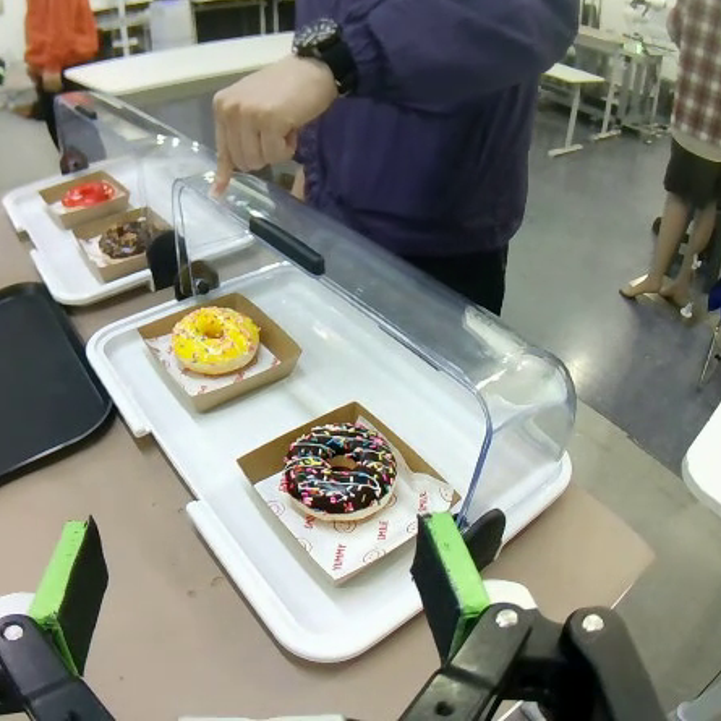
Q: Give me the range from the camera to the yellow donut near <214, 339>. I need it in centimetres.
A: 60.9 cm, roughly.
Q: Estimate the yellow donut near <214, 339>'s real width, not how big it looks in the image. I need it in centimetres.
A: Probably around 9.1 cm.
